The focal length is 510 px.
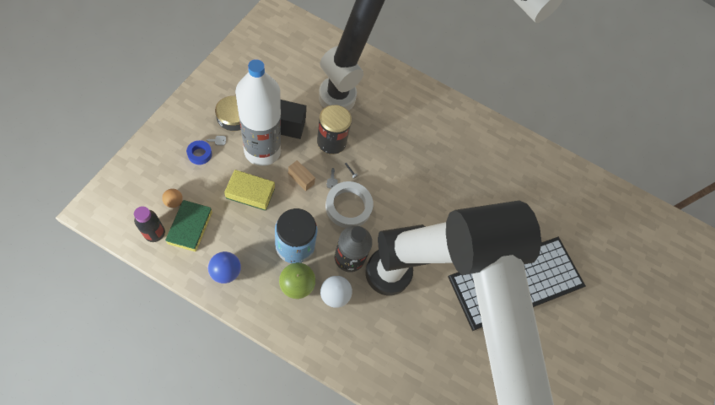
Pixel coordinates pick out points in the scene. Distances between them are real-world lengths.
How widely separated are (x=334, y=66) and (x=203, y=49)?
4.316ft

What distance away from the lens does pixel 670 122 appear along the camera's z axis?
245.0 cm

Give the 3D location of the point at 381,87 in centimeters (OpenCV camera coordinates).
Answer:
(6.4, -30.7, 134.7)

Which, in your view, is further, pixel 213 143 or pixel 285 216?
pixel 213 143

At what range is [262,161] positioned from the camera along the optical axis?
1186 mm

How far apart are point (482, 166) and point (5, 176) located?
1.758 m

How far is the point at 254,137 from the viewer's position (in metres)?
1.092

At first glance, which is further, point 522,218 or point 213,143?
point 213,143

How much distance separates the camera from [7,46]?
2.136 metres

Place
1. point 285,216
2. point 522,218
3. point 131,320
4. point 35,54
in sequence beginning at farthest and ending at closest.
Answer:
point 35,54 → point 131,320 → point 285,216 → point 522,218

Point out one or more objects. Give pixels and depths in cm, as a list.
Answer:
- box (292, 119): 118.9 cm
- ball (224, 267): 102.7 cm
- bottle (148, 224): 102.2 cm

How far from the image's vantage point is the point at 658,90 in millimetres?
2526

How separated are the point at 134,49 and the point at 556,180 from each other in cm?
185.6

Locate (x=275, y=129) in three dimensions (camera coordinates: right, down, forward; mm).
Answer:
(-177, -157, 1090)

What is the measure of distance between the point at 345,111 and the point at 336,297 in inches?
16.74

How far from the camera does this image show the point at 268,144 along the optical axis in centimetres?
112.5

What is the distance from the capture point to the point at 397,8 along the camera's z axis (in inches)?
99.27

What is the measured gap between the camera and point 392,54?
94.34 inches
